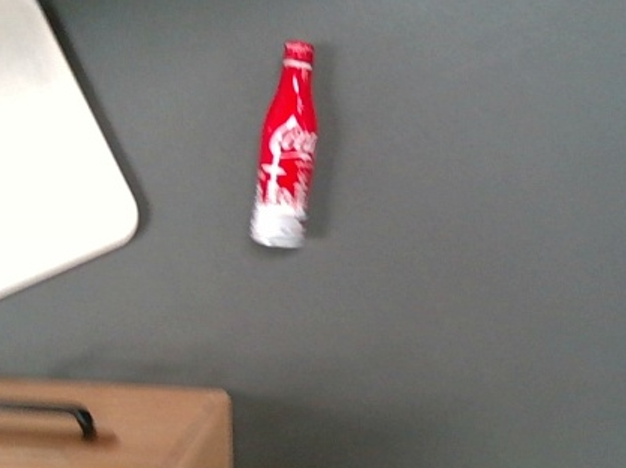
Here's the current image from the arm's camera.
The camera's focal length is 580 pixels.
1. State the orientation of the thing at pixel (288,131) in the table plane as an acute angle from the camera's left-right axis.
83 degrees
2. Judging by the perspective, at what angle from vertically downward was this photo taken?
10 degrees
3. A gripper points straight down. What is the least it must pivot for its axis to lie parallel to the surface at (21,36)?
89 degrees
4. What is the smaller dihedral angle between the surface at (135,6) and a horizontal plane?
0 degrees
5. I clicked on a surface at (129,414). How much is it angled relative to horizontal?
87 degrees
